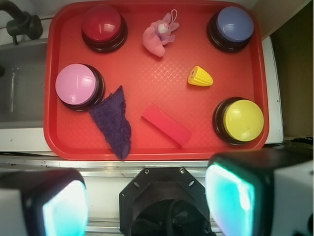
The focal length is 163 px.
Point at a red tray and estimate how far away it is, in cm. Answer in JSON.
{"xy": [147, 142], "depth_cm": 29.4}
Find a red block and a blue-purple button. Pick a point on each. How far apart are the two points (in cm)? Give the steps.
Red block: at (166, 124), depth ≈ 28.7 cm
Blue-purple button: at (235, 23), depth ≈ 27.5 cm
Offset across the image ≈ 21.8 cm
Depth offset = 28.7 − 27.5 = 1.2 cm
Total distance = √(offset across the image² + depth offset²) = √(21.8² + 1.2²) = 21.8 cm
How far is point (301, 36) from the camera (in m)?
0.252
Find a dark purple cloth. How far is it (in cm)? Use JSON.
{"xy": [113, 120], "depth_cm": 28.6}
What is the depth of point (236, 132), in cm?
26.6
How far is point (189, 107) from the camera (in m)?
0.299
